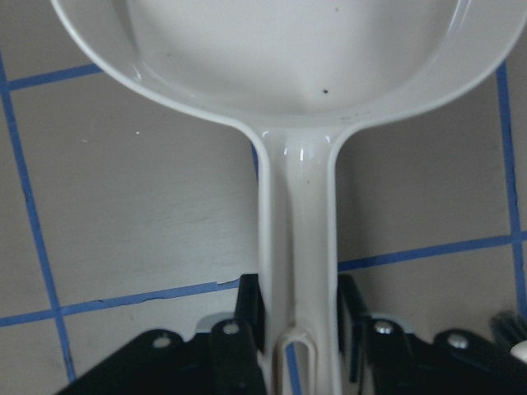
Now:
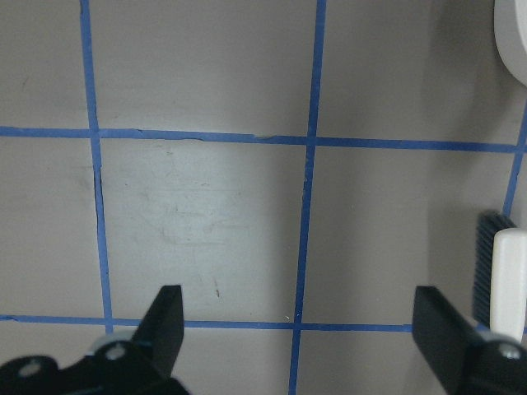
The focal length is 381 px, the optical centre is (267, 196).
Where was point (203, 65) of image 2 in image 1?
[150, 224]
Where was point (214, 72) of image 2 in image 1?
[162, 229]
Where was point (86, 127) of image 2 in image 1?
[48, 307]
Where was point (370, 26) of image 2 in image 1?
hidden
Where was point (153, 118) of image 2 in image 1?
[111, 286]
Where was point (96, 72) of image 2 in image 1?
[49, 252]
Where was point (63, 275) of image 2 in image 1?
out of view
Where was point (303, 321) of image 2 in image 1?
out of view
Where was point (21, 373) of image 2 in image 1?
on the gripper
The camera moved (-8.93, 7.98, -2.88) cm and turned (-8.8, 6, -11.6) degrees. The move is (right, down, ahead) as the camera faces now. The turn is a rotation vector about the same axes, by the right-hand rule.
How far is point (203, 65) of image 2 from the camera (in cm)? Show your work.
Match in image 1: (150, 224)
Lens distortion: small
With the camera's turn undone = (150, 224) rotated by (8.8, -6, 11.6) degrees = (107, 136)
Disparity in x = 107 - 203 = -96 px
Pixels from centre = 107 - 267 = -160 px
Depth = (focal length * move right - pixels from centre * move ahead) / disparity = (381 * (-8.93) - (-160) * (-2.88)) / (-96) = (-3402.33 - 460.8) / (-96) = -3863.13 / (-96) = 40.2 cm
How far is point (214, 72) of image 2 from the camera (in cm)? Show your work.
Match in image 1: (162, 229)
Lens distortion: small
With the camera's turn undone = (162, 229) rotated by (8.8, -6, 11.6) degrees = (119, 144)
Disparity in x = 119 - 214 = -95 px
Pixels from centre = 119 - 267 = -148 px
Depth = (focal length * move right - pixels from centre * move ahead) / disparity = (381 * (-8.93) - (-148) * (-2.88)) / (-95) = (-3402.33 - 426.24) / (-95) = -3828.57 / (-95) = 40.3 cm
